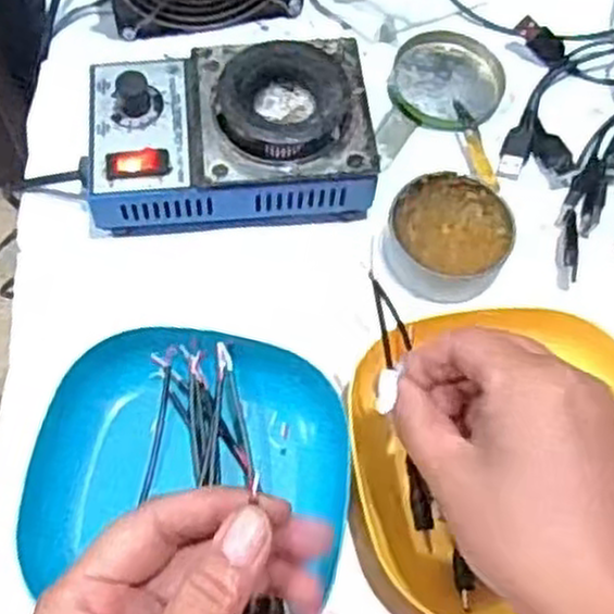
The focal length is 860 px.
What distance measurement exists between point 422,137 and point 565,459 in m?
0.249

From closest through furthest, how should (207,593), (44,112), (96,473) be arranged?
(207,593) < (96,473) < (44,112)

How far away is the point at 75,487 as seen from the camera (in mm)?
387

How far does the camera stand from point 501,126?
506 mm

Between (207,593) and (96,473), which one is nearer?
(207,593)

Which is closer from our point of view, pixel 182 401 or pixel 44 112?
pixel 182 401

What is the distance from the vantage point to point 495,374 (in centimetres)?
31.4

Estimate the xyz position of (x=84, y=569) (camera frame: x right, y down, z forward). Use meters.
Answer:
(-0.072, 0.085, 0.278)

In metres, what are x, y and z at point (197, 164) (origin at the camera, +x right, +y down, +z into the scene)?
(-0.057, -0.073, 0.434)

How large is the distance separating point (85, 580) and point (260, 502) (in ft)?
0.200

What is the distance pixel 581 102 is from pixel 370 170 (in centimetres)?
15.9

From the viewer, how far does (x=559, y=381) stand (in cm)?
30.6

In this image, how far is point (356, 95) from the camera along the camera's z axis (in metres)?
0.453

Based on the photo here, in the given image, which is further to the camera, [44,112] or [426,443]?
[44,112]

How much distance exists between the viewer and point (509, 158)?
1.612 ft

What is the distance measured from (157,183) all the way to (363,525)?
0.633ft

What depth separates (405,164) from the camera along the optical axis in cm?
49.1

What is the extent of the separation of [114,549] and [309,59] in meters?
0.270

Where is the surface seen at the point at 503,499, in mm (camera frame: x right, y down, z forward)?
(66, 65, 302)

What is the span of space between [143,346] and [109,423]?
0.041 meters

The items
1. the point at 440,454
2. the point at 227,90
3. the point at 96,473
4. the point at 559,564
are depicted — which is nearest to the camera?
the point at 559,564

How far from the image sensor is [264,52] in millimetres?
439

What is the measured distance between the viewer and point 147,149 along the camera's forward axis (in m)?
0.434
